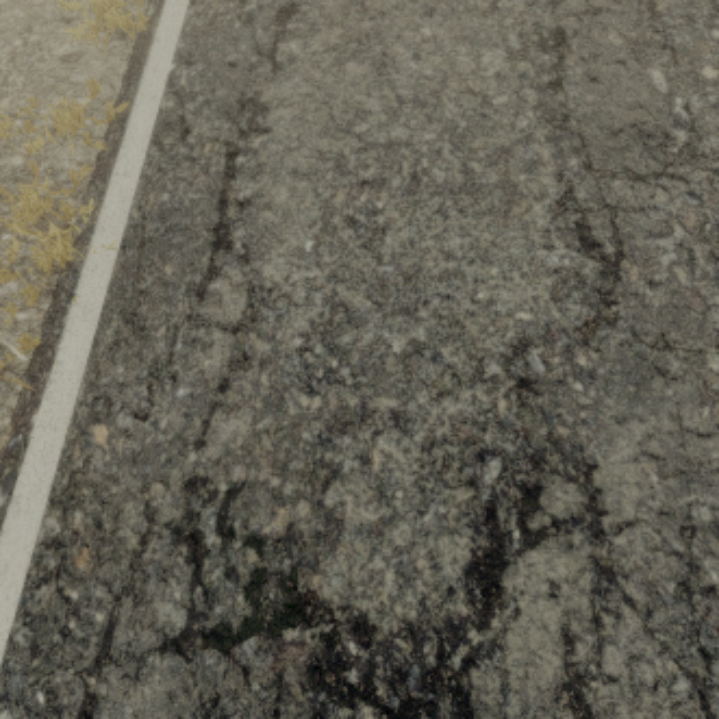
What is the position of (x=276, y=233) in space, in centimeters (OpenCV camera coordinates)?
(-42, -65, 342)

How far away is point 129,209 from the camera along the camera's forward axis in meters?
3.52

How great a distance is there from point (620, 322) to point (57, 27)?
3936mm

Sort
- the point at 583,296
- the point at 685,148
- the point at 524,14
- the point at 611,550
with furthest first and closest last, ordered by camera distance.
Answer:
the point at 524,14, the point at 685,148, the point at 583,296, the point at 611,550

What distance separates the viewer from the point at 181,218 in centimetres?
348

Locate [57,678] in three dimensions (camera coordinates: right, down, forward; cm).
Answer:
(-113, 117, 265)

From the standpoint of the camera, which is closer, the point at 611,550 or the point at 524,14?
the point at 611,550

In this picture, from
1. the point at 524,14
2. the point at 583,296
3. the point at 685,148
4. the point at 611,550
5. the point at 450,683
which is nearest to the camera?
the point at 450,683

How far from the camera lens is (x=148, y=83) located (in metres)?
3.90

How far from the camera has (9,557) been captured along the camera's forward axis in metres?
2.83

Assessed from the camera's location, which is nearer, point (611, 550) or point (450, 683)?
point (450, 683)

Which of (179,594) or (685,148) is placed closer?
(179,594)

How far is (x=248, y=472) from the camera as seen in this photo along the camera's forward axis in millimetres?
2938

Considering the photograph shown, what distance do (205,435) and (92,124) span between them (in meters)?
2.15

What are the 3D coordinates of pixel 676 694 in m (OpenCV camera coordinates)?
(1.06, 1.11, 2.63)

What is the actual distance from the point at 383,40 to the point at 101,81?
69.5 inches

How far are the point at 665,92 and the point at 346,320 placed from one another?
2.19m

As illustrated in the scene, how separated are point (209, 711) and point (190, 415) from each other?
3.65ft

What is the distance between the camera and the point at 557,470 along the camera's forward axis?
2933 mm

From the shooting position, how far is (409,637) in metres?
2.69

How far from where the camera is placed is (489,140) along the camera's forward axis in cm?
363

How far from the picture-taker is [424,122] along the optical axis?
3.69 m

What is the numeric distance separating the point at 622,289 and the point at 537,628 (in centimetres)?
151
